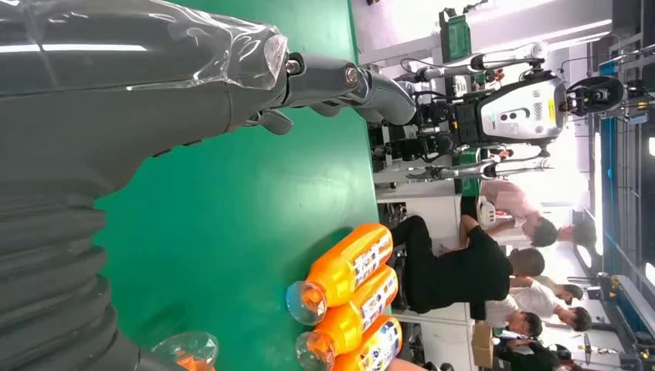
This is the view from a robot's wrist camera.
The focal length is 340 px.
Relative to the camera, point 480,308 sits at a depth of 243.4 centimetres.
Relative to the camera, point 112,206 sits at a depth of 28.0 centimetres.
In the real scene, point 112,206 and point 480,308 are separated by 266.2 centimetres, point to point.
